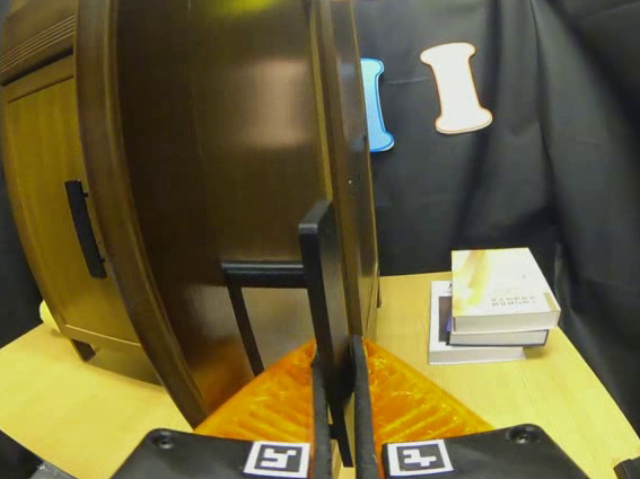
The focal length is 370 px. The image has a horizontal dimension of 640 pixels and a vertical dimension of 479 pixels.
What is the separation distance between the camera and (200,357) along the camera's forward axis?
0.112 meters

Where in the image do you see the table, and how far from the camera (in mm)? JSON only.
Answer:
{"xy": [570, 396], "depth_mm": 409}

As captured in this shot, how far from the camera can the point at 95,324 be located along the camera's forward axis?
538 millimetres

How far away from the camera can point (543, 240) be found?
1.010 meters

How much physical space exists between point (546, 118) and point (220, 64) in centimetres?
109.2

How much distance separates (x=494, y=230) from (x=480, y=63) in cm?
60.6

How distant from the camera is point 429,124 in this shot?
99.1 centimetres

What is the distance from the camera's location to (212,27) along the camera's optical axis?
11.7cm

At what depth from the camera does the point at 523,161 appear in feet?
3.204

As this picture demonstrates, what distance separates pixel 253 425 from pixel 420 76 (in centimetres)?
110.7

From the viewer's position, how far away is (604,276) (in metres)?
0.745

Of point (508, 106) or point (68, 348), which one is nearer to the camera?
point (68, 348)

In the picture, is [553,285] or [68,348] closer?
[68,348]

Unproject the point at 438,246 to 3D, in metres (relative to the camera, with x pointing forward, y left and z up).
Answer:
(1.101, -0.370, -0.031)

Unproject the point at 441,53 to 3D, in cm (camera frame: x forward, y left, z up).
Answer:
(92.9, -37.4, 63.6)

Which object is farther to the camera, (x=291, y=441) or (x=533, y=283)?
(x=533, y=283)

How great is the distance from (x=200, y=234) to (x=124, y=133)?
50 millimetres

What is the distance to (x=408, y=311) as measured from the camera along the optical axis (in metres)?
0.783
